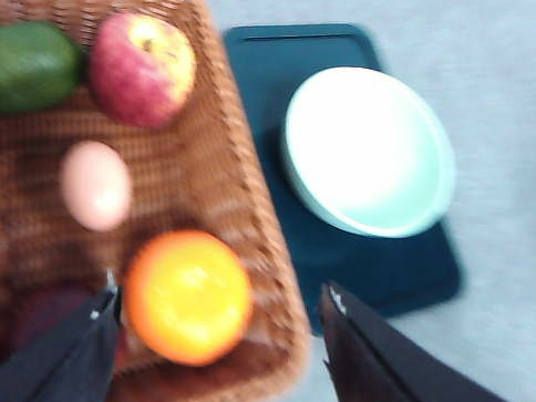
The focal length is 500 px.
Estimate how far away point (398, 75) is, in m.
0.505
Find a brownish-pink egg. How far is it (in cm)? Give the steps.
Position in the image: (95, 179)
Edges: (95, 142), (95, 229)
Size in pixels = 229 − 142 = 87 px
Real size ≈ 5.7 cm
Depth = focal length × real size ÷ size in pixels = 500 × 5.7 ÷ 87 = 32.8 cm
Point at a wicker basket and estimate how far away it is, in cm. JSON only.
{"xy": [7, 240], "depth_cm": 32.5}
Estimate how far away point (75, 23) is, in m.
0.367
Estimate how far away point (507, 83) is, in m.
0.553
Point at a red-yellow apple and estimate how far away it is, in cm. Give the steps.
Position in the image: (142, 58)
Edges: (130, 124), (152, 17)
Size in pixels = √((152 − 130)² + (124 − 17)²) = 109 px
Real size ≈ 7.4 cm
Depth = focal length × real size ÷ size in pixels = 500 × 7.4 ÷ 109 = 33.9 cm
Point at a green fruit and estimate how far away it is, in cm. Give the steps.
Position in the image: (21, 68)
Edges: (9, 25), (27, 111)
Size in pixels = √((27 − 9)² + (111 − 25)²) = 88 px
Real size ≈ 5.4 cm
Depth = focal length × real size ÷ size in pixels = 500 × 5.4 ÷ 88 = 30.7 cm
